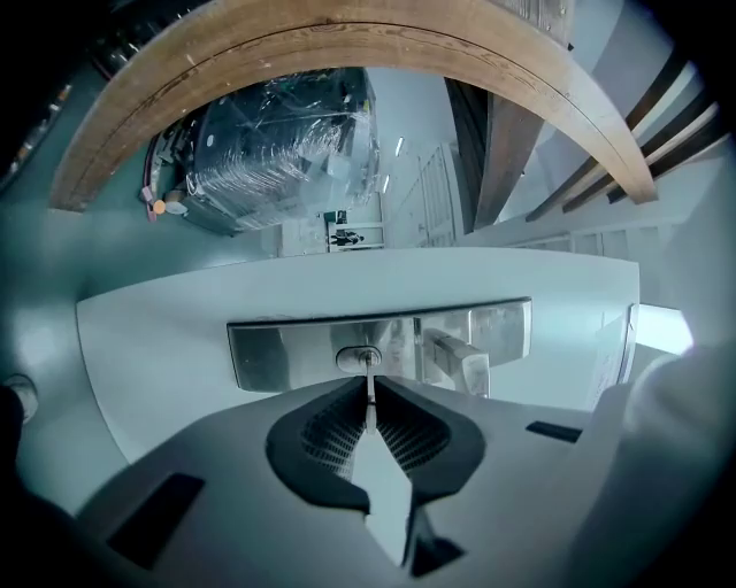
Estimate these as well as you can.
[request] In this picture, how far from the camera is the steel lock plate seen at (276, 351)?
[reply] 0.14 metres
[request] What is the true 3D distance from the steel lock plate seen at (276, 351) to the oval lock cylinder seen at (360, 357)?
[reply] 0.08 metres
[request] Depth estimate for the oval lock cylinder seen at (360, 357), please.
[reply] 0.15 metres
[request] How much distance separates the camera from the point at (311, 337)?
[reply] 0.15 metres
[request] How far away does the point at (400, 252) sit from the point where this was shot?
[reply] 0.15 metres
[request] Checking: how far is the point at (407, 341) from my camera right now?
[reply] 0.15 metres
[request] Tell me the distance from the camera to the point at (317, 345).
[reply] 0.15 metres
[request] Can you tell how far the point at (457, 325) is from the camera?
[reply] 0.15 metres
